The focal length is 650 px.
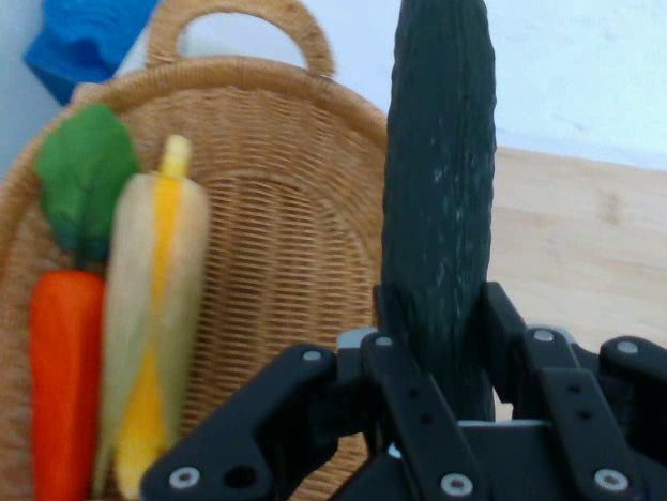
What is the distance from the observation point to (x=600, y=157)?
0.451 m

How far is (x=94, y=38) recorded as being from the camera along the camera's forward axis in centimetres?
61.4

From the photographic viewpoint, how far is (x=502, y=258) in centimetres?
42.8

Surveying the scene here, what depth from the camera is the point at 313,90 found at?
0.396 meters

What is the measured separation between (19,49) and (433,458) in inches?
27.45

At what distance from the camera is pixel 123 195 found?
0.398 metres

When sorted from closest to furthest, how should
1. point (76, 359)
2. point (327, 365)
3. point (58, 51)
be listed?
point (327, 365) < point (76, 359) < point (58, 51)

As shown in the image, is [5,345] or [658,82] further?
[658,82]

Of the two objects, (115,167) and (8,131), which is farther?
(8,131)

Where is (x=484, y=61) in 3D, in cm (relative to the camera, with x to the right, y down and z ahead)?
(4.2, -5.2, 17.9)

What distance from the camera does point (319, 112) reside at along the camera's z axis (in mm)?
408

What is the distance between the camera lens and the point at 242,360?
0.400 meters

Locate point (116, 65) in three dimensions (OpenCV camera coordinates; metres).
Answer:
(-0.202, -0.172, 0.606)

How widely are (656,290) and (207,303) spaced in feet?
0.950

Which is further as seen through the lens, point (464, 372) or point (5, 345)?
point (5, 345)

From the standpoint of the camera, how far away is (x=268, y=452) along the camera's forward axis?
4.75 inches

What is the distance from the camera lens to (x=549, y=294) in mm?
421

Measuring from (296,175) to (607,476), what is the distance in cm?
35.5

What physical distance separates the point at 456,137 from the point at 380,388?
8.0 cm

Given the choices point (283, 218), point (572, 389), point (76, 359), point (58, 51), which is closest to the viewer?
point (572, 389)

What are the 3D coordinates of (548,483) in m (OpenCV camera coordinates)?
(0.034, 0.036, 0.102)

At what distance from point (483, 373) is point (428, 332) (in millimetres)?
21

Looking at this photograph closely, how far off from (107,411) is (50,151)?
15.6 cm
